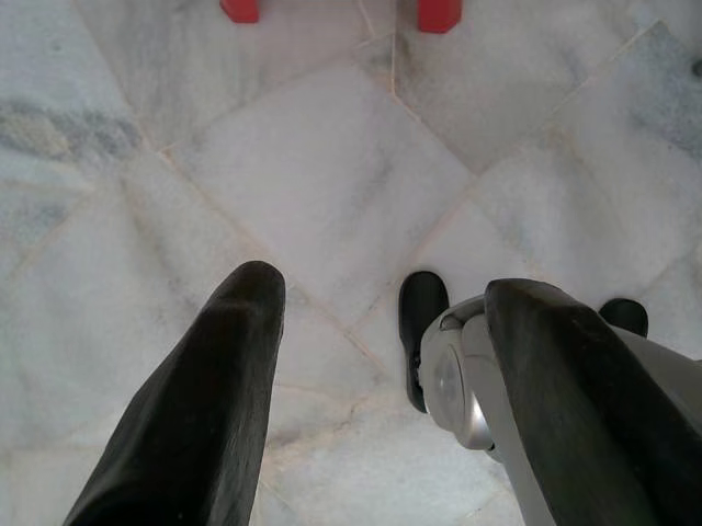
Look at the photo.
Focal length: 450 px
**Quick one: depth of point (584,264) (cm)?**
63.0

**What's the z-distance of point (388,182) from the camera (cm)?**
63.4

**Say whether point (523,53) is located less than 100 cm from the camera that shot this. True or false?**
true

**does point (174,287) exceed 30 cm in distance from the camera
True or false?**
true

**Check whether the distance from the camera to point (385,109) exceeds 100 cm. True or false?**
false

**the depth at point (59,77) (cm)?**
65.5

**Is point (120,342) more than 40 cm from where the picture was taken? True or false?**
true

